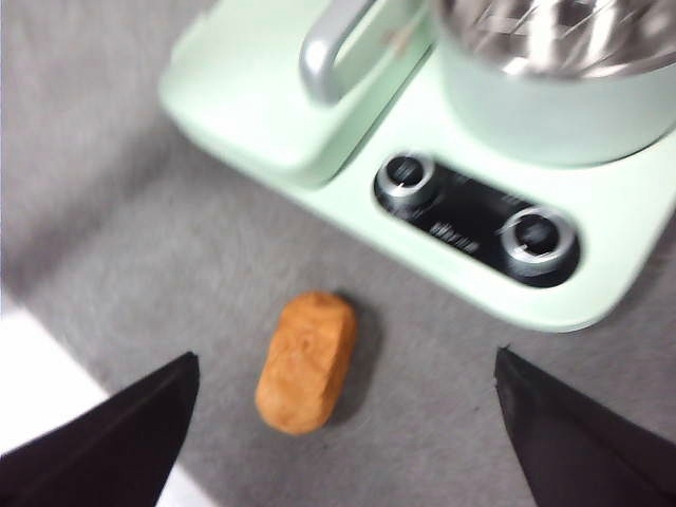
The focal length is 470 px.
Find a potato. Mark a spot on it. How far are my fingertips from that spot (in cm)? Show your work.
Where the fingertips would meet: at (350, 366), depth ~ 12.3 cm
Potato: at (315, 333), depth ~ 30.0 cm
Ahead = object depth - fingertip depth = 30.0 - 12.3 = 17.7 cm
Right of the fingertips ~ -2.1 cm
Down from the fingertips ~ 2.2 cm
Total distance = sqrt(ahead**2 + right**2 + down**2) = sqrt(17.7**2 + (-2.1)**2 + 2.2**2) = 18.0 cm
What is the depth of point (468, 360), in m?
0.313
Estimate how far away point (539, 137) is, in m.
0.267
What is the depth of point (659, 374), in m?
0.281
